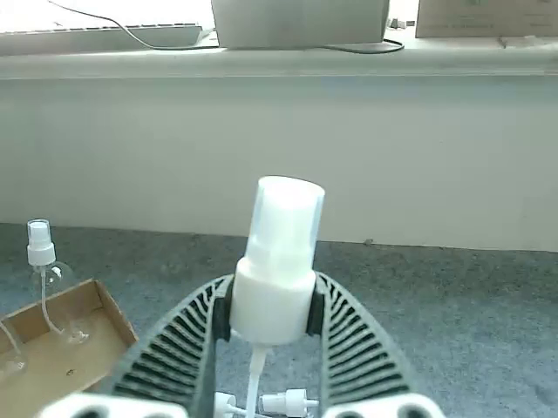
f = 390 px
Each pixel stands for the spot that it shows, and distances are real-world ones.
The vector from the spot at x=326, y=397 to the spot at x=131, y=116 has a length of 51.9 cm.
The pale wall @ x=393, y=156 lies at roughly 48.8 cm from the camera.
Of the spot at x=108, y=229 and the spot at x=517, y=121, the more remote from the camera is the spot at x=108, y=229.
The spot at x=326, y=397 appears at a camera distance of 7.9 cm.
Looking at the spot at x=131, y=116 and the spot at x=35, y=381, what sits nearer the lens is the spot at x=35, y=381.
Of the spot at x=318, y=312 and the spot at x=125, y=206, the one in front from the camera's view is the spot at x=318, y=312.
